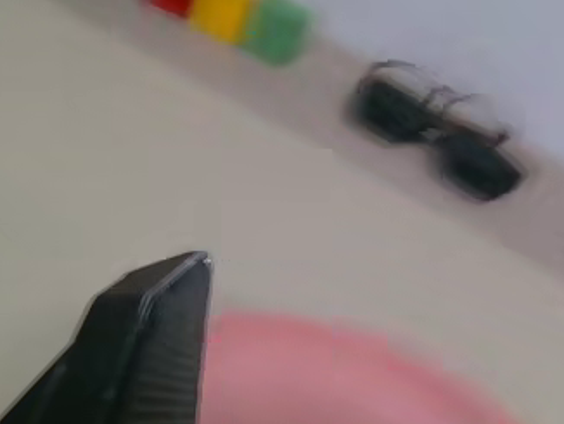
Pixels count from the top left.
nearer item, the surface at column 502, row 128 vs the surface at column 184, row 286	The surface at column 184, row 286
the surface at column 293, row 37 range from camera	22 in
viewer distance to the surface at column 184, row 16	22 in
